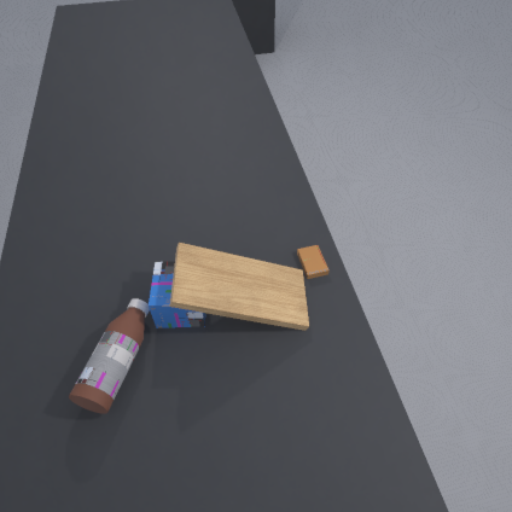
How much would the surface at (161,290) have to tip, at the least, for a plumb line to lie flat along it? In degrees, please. 90
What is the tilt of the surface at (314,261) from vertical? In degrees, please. 90
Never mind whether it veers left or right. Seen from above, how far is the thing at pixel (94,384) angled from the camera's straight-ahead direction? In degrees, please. 17
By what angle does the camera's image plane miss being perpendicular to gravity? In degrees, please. 38
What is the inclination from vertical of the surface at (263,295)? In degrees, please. 67
